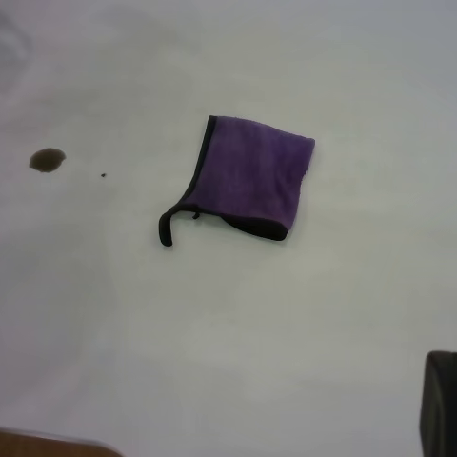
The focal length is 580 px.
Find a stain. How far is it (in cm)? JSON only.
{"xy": [47, 161], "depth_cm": 57.9}
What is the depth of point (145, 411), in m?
0.458
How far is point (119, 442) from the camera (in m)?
0.446
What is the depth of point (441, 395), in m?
0.102
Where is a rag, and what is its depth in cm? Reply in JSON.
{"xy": [251, 178], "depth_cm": 56.7}
